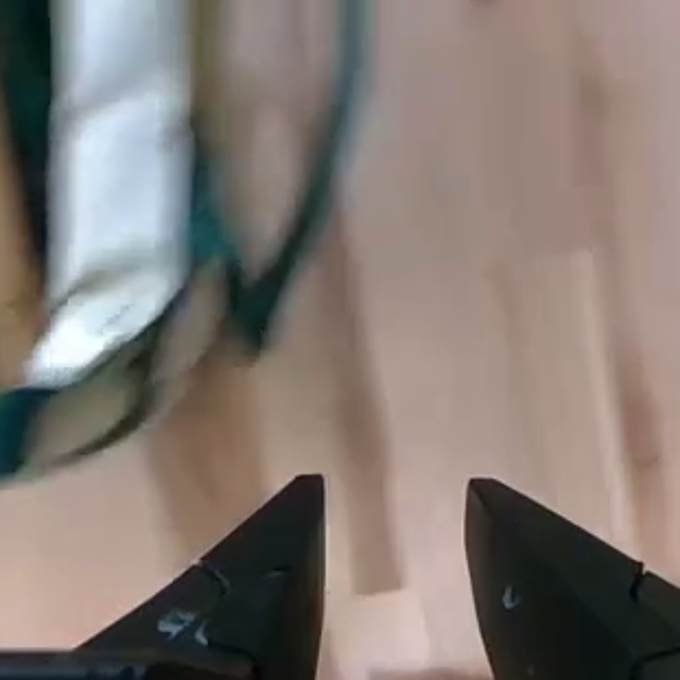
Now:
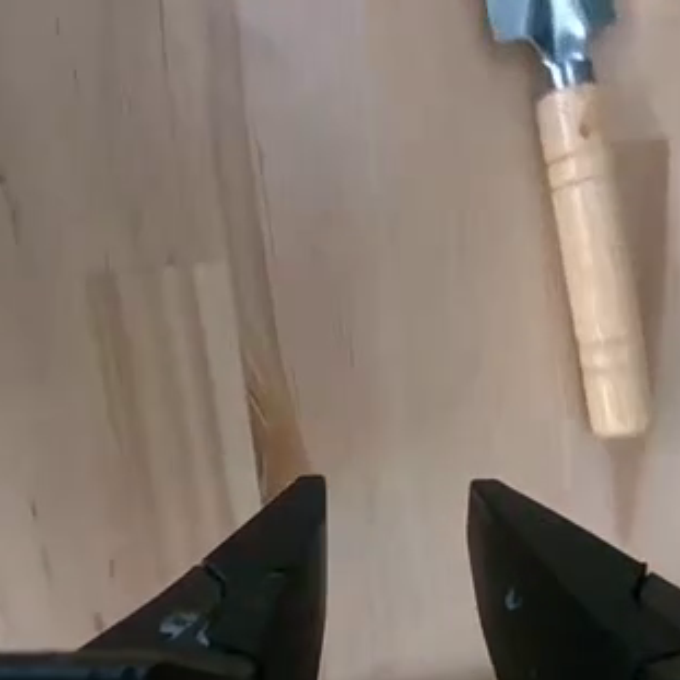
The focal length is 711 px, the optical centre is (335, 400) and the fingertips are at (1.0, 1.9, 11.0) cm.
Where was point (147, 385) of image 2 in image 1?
[536, 356]
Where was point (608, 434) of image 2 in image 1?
out of view
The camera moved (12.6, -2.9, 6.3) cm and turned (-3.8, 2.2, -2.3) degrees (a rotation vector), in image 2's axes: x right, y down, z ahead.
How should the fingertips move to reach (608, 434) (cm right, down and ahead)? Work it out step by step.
In image 1: out of view, so can't triangulate
Depth by eye ≈ 20.5 cm
Right of the camera = (x - centre x) × depth / focal length = (608 - 335) × 20.5 / 711 = 7.9 cm
Down from the camera = (y - centre y) × depth / focal length = (434 - 400) × 20.5 / 711 = 1.0 cm
From the fingertips = (right, down, depth) - fingertips = (7.9, 1.0, 20.5) - (1.0, 1.9, 11.0) = (6.9, -0.9, 9.5) cm
Is that point where the fingertips would close? no
